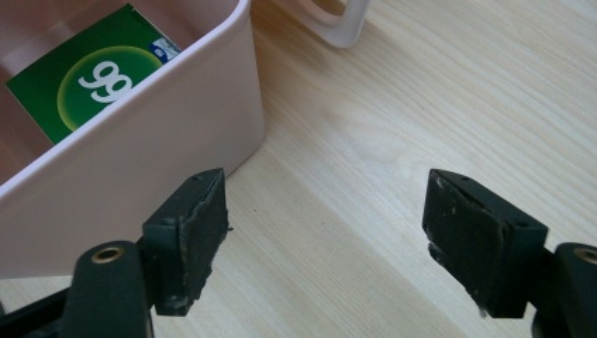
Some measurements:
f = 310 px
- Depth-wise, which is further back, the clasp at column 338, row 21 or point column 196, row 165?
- The clasp at column 338, row 21.
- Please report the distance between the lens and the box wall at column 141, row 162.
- 12.4 cm.
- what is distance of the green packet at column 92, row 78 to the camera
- 15.5 cm.
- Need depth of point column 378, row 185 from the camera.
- 21.9 cm.
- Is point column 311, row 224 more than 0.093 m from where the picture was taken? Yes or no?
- Yes.
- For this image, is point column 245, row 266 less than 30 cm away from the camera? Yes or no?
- Yes.
